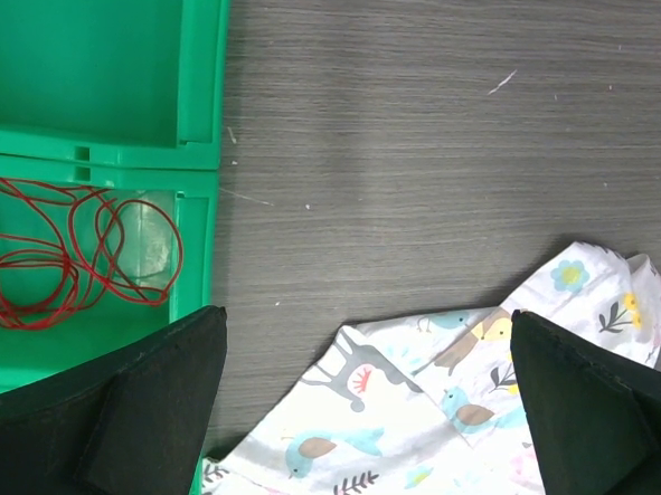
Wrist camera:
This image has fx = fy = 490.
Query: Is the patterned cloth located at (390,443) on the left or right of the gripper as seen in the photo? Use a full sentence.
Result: To bring the tool in line with the patterned cloth located at (390,443), nudge it right.
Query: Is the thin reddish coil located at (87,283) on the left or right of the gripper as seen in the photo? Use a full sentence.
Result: To bring the tool in line with the thin reddish coil located at (87,283), nudge it left.
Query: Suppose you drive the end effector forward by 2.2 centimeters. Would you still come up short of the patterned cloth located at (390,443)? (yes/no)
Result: Yes
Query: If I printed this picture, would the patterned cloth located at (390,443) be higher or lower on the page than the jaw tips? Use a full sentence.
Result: The patterned cloth located at (390,443) is lower in the picture.
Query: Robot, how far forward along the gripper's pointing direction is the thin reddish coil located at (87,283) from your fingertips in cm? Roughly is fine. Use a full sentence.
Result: For the fingertips to be even with the thin reddish coil located at (87,283), the arm must advance 11 centimeters.
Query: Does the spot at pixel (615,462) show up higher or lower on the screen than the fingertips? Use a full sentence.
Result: The spot at pixel (615,462) is lower in the photo.
